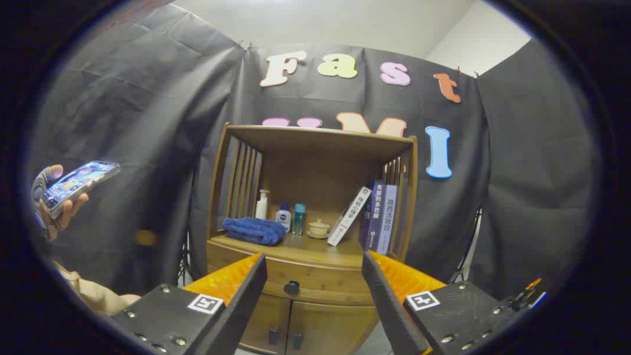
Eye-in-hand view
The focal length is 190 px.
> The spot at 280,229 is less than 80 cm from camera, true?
yep
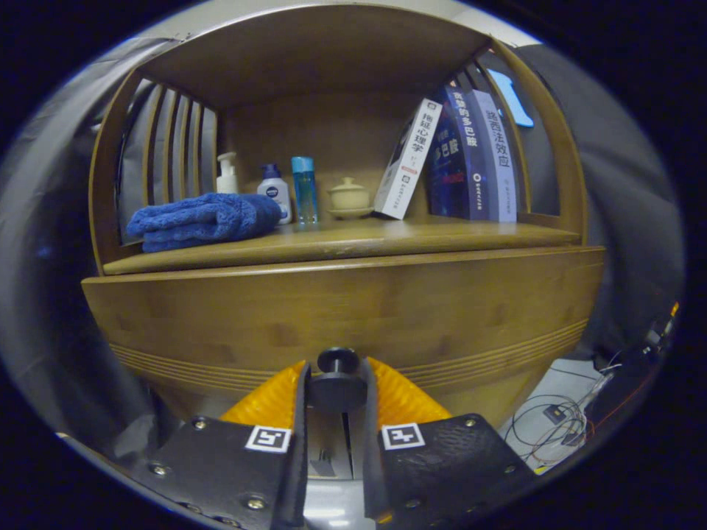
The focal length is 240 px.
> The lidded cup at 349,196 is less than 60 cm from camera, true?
yep
